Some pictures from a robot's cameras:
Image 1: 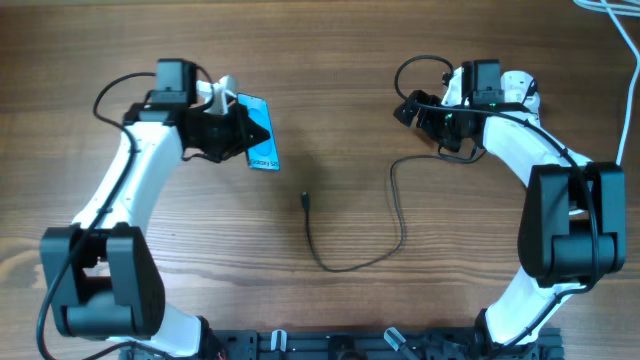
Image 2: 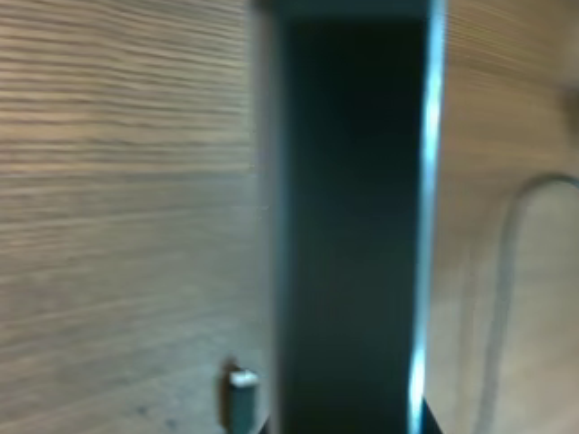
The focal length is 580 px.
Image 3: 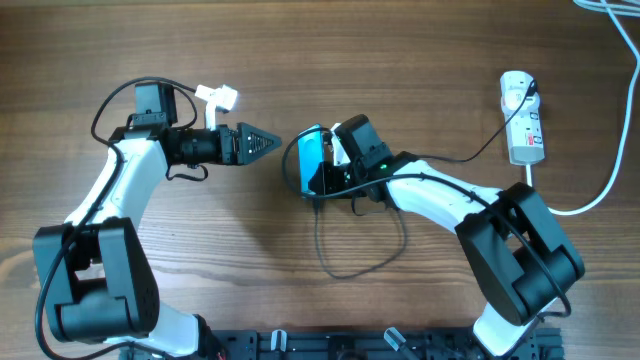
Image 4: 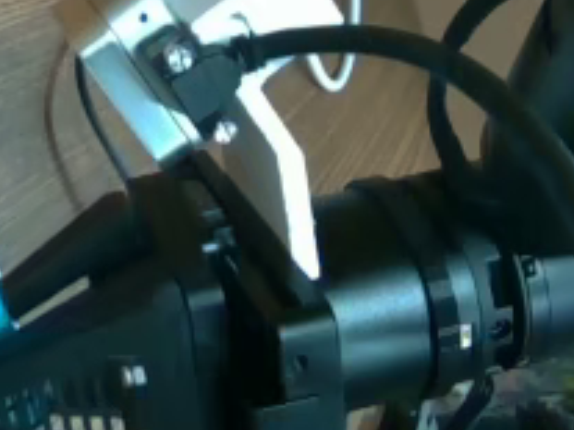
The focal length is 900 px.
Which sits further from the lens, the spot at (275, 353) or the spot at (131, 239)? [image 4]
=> spot at (131, 239)
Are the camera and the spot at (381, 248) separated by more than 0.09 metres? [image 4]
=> Yep
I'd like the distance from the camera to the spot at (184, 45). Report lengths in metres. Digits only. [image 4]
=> 0.184
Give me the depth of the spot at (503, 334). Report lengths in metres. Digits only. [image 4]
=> 0.239
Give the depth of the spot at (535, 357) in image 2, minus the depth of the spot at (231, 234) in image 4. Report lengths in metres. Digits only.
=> 0.202
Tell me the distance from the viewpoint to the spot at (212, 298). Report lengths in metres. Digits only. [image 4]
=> 0.203
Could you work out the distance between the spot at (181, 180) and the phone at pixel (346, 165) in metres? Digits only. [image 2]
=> 0.164
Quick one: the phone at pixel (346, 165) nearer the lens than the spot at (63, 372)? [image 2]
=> Yep
